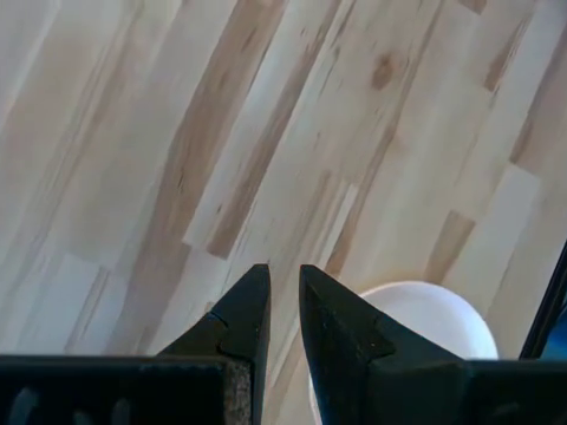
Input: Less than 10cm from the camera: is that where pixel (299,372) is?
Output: No
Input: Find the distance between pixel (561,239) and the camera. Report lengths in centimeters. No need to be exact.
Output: 41
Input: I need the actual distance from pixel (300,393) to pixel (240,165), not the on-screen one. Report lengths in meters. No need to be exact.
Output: 0.22
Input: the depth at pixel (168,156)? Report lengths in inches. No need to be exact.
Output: 13
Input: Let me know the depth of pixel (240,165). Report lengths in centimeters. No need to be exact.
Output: 35
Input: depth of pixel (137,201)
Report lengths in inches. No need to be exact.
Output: 13
